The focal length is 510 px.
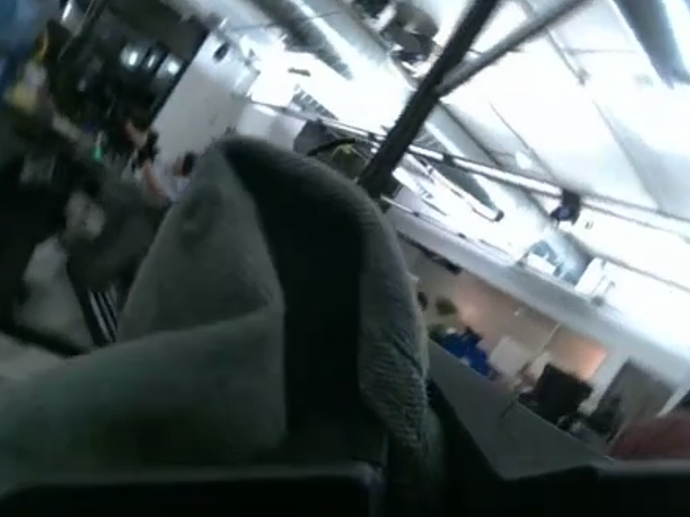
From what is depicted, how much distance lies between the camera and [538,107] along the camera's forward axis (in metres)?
4.205

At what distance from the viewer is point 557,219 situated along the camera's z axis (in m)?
5.168

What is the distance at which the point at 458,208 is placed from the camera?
5.364 m

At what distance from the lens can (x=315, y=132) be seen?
17.040ft

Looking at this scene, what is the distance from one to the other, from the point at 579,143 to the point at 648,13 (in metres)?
2.322

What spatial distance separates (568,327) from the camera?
15.950 feet

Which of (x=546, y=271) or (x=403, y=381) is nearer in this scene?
(x=403, y=381)

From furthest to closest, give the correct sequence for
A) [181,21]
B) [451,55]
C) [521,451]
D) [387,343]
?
[181,21] → [451,55] → [387,343] → [521,451]

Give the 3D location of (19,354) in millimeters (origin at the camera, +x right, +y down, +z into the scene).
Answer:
(-654, 193, 1014)

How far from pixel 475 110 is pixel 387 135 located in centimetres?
432.6

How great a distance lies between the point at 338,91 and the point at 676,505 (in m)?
5.406

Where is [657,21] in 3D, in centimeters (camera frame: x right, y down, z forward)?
(129.6, -98.2, 209.7)

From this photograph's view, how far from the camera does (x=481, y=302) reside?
5.096 metres

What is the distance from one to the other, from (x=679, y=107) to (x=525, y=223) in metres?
2.739

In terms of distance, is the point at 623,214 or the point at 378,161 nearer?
the point at 378,161

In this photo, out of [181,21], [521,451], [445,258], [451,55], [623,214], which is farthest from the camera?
[445,258]

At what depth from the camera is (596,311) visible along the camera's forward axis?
190.67 inches

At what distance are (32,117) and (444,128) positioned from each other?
3.578 m

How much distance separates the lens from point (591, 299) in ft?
16.058

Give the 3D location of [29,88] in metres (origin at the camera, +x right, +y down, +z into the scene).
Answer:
(-1.996, -1.071, 3.212)

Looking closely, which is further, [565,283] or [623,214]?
[565,283]

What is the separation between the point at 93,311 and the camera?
3.914 feet

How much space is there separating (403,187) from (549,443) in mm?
5480
